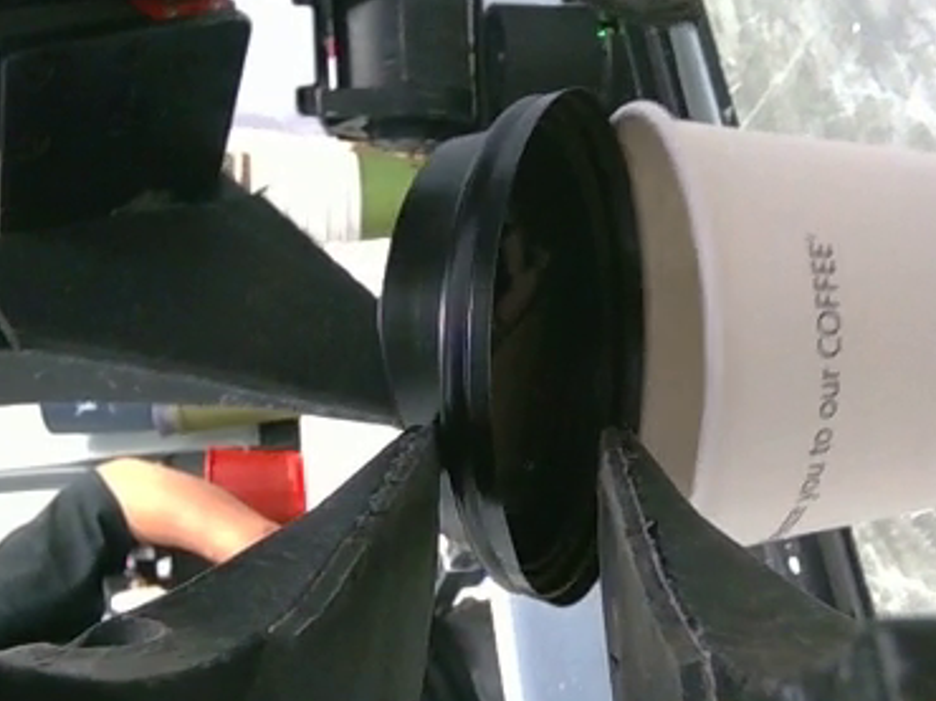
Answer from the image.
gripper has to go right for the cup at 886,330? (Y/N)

Y

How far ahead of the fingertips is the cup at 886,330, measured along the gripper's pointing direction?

1.9 centimetres

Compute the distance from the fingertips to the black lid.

2.2 centimetres

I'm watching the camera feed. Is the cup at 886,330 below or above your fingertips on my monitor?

above

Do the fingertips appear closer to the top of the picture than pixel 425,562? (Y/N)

Y

